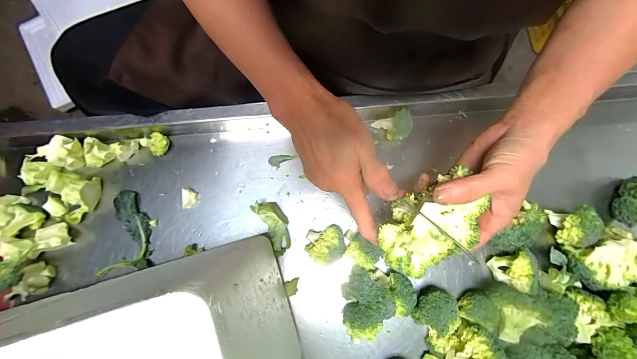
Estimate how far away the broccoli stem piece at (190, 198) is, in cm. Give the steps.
Opposite edges: (188, 187), (188, 208)
Physical size ≈ 3.0 cm
Size in pixels = 208 − 187 = 21 px
Focal length ≈ 300 px
Depth = focal length × physical size / size in pixels = 300 × 3.0 / 21 = 42.9 cm
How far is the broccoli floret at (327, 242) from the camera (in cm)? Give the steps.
Opposite edges: (329, 225), (329, 265)
Physical size ≈ 5.2 cm
Size in pixels = 265 − 225 = 40 px
Depth = focal length × physical size / size in pixels = 300 × 5.2 / 40 = 39.0 cm
